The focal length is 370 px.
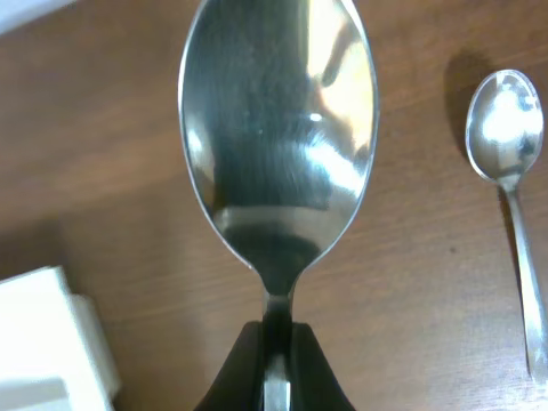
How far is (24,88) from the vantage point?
29.0 cm

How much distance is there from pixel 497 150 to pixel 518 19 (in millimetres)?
83

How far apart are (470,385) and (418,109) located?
182mm

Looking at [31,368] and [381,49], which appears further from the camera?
[31,368]

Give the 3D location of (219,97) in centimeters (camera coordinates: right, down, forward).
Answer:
(-1.2, -2.4, 8.1)

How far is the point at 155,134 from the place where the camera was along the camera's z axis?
27.1 centimetres

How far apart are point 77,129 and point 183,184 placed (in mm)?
97

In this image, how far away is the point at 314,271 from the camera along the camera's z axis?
0.834 feet

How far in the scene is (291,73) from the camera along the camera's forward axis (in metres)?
0.078

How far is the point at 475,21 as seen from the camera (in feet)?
0.738

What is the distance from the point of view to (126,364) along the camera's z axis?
0.289 meters

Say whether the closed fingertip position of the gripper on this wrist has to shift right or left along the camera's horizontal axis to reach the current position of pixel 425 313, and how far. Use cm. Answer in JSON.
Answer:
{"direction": "right", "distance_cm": 9.9}

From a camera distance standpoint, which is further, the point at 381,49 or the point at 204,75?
the point at 381,49

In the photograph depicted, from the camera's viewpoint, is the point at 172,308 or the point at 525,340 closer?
the point at 525,340

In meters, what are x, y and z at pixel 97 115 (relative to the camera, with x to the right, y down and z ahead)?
(-0.134, -0.068, 0.280)

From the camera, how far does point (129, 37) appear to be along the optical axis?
27.1 cm

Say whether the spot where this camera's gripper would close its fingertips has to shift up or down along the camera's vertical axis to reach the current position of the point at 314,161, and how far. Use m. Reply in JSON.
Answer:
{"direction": "up", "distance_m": 0.044}

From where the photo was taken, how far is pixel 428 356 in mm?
244

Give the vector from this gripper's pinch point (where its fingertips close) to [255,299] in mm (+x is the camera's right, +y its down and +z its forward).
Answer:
(-13, 33, 170)

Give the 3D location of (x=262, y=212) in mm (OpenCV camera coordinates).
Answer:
(-3, 2, 85)

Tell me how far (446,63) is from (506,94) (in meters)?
0.043

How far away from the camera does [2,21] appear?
11.21 inches

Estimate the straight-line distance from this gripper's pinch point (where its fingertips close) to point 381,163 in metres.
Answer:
0.172

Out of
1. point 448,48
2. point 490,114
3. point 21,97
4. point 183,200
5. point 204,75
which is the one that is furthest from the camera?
point 21,97

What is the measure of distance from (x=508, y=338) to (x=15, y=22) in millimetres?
422

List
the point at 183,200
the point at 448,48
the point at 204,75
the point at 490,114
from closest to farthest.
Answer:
1. the point at 204,75
2. the point at 490,114
3. the point at 448,48
4. the point at 183,200

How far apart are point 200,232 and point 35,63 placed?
0.187 metres
